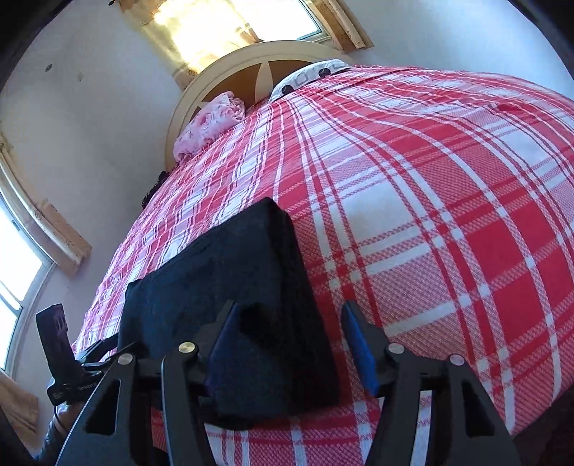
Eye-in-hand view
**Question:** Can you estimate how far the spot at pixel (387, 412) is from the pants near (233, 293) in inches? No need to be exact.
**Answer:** 4 inches

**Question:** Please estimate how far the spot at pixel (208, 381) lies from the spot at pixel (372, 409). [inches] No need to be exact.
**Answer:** 3 inches

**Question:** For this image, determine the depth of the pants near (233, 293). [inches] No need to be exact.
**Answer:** 5 inches

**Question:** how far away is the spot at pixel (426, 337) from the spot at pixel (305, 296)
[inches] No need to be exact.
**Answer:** 3 inches

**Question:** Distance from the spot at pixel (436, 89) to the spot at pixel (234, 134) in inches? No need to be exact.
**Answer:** 35 inches

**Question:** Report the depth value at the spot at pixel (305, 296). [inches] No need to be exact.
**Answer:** 5 inches

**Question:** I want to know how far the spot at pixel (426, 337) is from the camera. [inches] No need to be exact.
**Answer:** 4 inches

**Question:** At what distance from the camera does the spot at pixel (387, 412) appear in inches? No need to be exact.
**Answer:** 2 inches

